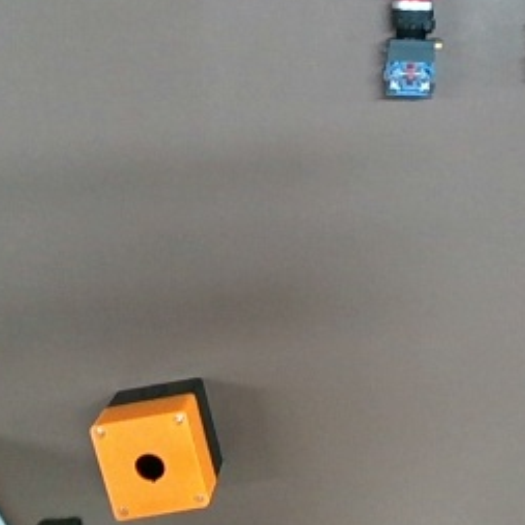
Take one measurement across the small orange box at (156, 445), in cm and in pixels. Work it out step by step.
True size ≈ 9.5 cm
Endpoints: (146, 386), (167, 511)
Size in pixels = √((167 − 146)² + (511 − 386)²) = 127 px
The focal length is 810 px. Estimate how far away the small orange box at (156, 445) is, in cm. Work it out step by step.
Distance from the camera = focal length × true size ÷ size in pixels = 810 × 9.5 ÷ 127 = 60.6 cm
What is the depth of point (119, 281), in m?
0.613
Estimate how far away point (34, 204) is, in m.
0.599
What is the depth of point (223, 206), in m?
0.600
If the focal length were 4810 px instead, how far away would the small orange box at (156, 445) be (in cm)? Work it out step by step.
Distance from the camera = focal length × true size ÷ size in pixels = 4810 × 9.5 ÷ 127 = 359.8 cm
